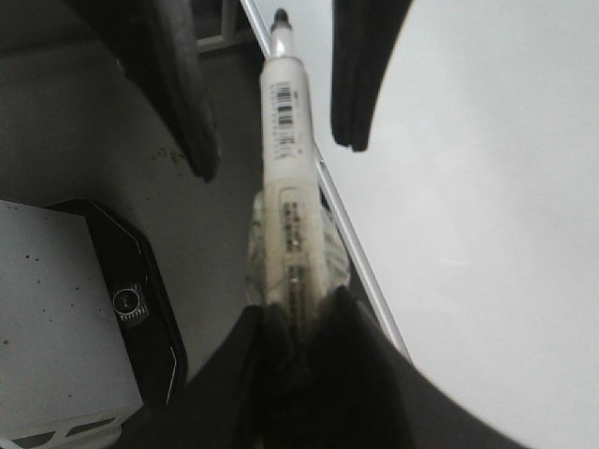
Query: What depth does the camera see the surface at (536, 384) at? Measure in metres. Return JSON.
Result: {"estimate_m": 0.364}
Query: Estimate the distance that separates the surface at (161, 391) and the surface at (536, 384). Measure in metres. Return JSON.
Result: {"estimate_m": 0.727}
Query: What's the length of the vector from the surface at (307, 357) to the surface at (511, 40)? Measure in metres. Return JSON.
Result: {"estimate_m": 0.341}
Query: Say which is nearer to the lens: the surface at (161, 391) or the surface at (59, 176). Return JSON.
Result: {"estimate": "surface at (161, 391)"}
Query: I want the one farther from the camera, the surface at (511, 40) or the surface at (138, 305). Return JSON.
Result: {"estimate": "surface at (138, 305)"}
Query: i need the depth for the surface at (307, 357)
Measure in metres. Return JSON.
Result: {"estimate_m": 0.092}
